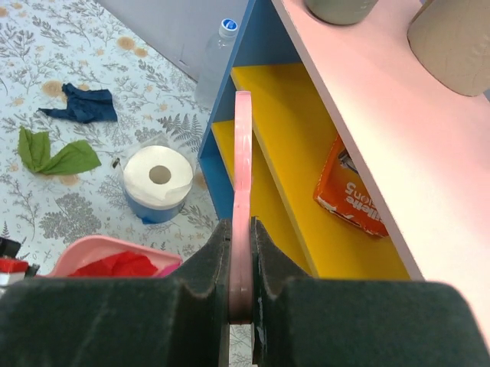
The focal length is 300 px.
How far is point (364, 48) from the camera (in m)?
0.283
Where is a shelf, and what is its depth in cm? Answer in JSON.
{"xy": [367, 115], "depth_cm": 24.9}
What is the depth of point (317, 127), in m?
0.404
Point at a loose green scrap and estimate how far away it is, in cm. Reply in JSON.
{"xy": [57, 157], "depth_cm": 53.7}
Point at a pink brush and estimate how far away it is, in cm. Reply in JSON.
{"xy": [243, 168], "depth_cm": 16.2}
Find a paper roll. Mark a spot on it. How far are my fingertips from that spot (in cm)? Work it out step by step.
Where the fingertips would meet: at (242, 225), depth ≈ 14.9 cm
Paper roll: at (157, 176), depth ≈ 49.6 cm
Forward = object depth - fingertip depth = 49.6 - 14.9 = 34.7 cm
Right of the fingertips ≈ -14.4 cm
Down from the fingertips ≈ -3.7 cm
Straight-line distance = √(forward² + right² + down²) = √(34.7² + (-14.4)² + (-3.7)²) = 37.8 cm
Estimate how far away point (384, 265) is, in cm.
35.3
